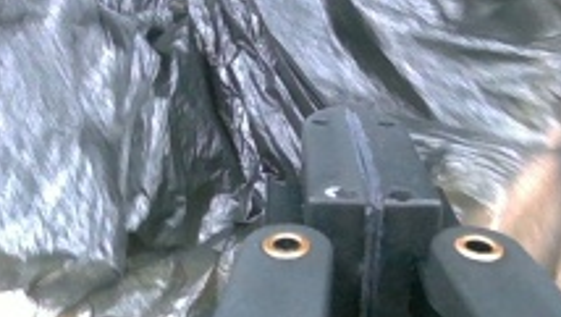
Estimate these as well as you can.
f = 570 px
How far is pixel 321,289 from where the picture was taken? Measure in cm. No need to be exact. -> 6 centimeters
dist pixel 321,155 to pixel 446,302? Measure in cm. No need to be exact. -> 3 centimeters
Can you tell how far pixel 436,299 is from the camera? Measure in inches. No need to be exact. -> 3 inches
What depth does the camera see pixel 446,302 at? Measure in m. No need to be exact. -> 0.07 meters
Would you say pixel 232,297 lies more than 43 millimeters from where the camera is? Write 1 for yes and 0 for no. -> 1
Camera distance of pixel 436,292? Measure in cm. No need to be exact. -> 7 centimeters
